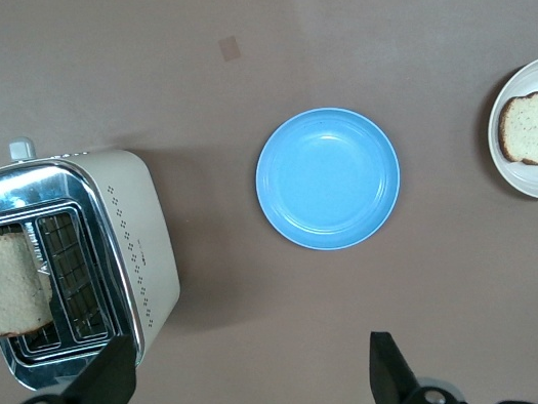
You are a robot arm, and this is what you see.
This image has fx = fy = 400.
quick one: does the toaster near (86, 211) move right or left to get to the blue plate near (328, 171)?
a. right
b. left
a.
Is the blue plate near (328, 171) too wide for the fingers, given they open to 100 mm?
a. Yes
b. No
a.
